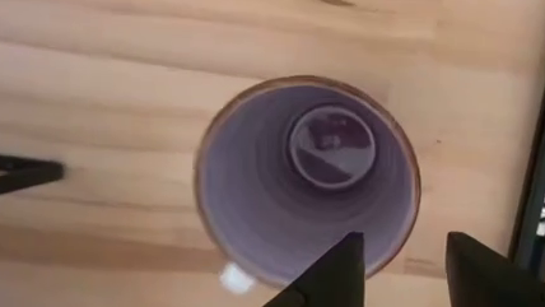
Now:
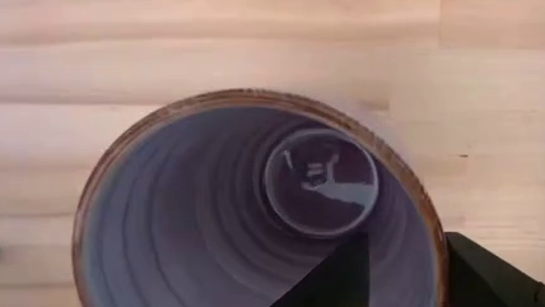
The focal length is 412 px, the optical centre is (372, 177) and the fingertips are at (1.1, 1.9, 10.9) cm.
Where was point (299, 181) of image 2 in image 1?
[316, 146]
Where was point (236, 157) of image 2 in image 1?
[279, 124]
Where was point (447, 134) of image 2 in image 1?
[429, 124]
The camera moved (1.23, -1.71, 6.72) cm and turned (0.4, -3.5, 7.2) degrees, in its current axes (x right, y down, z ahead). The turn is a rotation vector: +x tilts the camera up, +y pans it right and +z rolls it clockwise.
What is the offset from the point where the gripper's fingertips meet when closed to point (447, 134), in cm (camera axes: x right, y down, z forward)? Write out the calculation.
Same point in image 1: (429, 124)
Lens distortion: small
Corrected for the turn = (429, 124) rotated by (-0.4, 3.5, -7.2) degrees = (448, 118)
Shift in y = 118 - 134 = -16 px
Pixels from centre = 118 - 177 = -59 px
Depth = (focal length * move down - pixels from centre * move ahead) / shift = (412 * (-1.71) - (-59) * 6.72) / (-16) = (-704.52 - (-396.48)) / (-16) = -308.04 / (-16) = 19.3 cm
Right of the camera = (x - centre x) * depth / focal length = (447 - 372) * 19.3 / 412 = 3.5 cm
Down from the camera = (y - centre y) * depth / focal length = (134 - 177) * 19.3 / 412 = -2.0 cm
From the fingertips = (right, down, depth) - fingertips = (3.5, -2.0, 19.3) - (1.1, 1.9, 10.9) = (2.4, -3.9, 8.4) cm
Is that point where the fingertips would close? no
